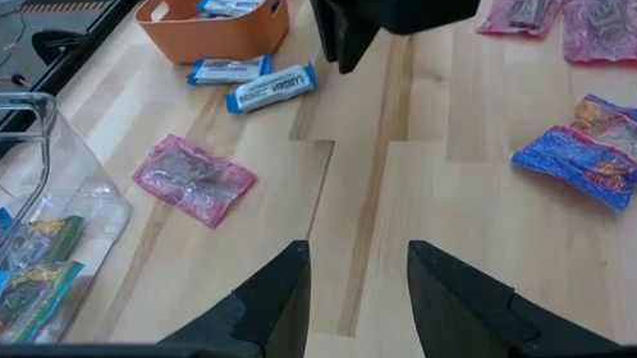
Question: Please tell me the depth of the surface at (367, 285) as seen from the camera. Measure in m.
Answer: 0.256 m or so.

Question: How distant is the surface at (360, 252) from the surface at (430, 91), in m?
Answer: Best guess: 0.163 m.

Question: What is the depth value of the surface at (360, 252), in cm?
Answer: Depth: 27.2 cm.

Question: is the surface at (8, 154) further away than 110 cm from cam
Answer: No.

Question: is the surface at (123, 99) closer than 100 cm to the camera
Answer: Yes.

